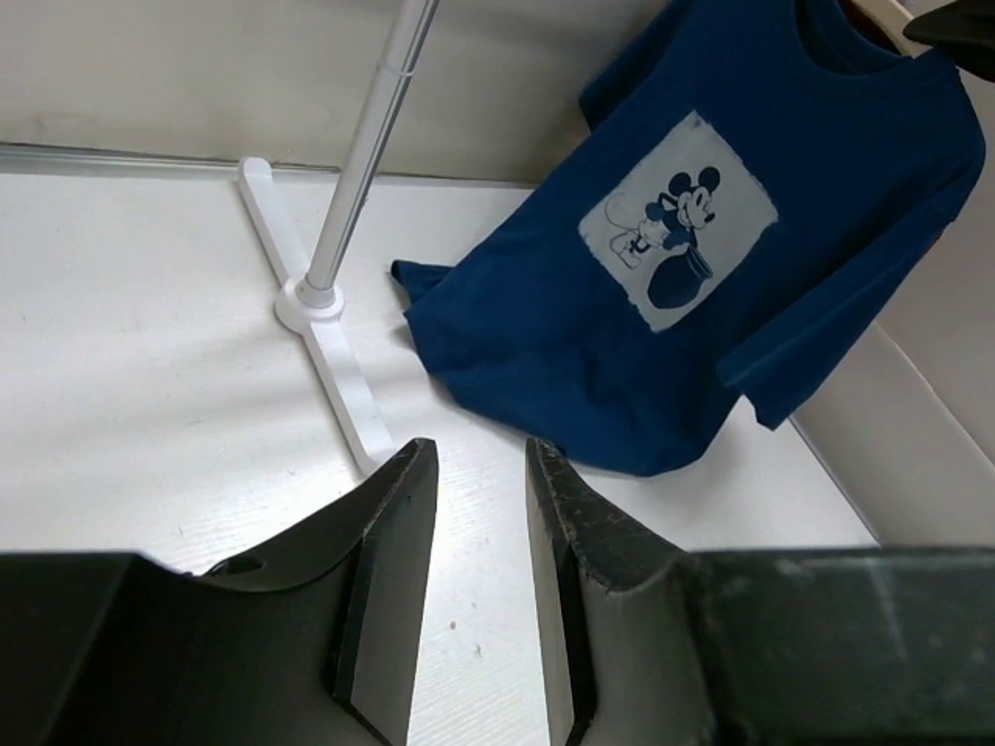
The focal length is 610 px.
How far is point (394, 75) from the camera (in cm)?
39.0
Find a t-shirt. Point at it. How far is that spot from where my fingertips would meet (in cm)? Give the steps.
Where the fingertips would meet: pixel (477, 448), depth ≈ 14.9 cm
T-shirt: pixel (771, 163), depth ≈ 58.1 cm
Ahead = object depth − fingertip depth = 58.1 − 14.9 = 43.2 cm
Right of the fingertips ≈ 26.6 cm
Down from the fingertips ≈ -22.6 cm
Total distance = √(ahead² + right² + down²) = √(43.2² + 26.6² + (-22.6)²) = 55.5 cm
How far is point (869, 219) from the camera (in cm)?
54.0
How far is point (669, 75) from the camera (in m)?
0.615
